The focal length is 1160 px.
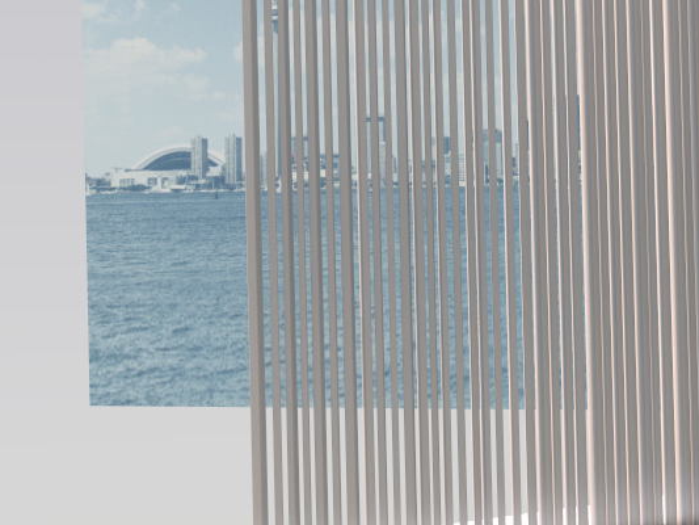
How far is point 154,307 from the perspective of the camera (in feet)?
107

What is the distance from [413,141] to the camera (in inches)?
84.5

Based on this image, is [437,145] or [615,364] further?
[615,364]

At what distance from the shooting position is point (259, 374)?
2.03 m

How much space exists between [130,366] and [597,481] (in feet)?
103

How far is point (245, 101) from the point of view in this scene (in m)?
2.00

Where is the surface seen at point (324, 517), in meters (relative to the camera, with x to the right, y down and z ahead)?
(-0.05, 0.45, 2.10)

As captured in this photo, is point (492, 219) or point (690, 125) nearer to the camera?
point (492, 219)

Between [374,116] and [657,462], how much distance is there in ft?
3.00

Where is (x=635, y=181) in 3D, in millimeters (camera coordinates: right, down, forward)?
(571, -163, 2365)

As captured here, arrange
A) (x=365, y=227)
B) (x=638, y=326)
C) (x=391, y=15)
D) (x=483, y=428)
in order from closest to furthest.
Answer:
1. (x=365, y=227)
2. (x=483, y=428)
3. (x=638, y=326)
4. (x=391, y=15)

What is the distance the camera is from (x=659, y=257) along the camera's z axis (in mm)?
2406

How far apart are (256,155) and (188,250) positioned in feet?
101

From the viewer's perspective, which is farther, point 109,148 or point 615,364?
point 109,148

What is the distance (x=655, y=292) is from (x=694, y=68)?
0.46 m

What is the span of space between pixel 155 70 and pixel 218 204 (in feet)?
13.8

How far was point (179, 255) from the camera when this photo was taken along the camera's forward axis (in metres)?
32.5

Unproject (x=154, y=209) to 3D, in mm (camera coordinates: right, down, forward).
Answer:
(-5510, -1491, 32503)

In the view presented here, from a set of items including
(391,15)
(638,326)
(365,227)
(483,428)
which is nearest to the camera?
(365,227)

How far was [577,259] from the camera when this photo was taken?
2288 millimetres

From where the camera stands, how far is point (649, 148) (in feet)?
7.71

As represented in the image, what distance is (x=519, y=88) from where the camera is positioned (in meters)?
2.22

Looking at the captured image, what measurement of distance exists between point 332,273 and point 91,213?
31.5 meters
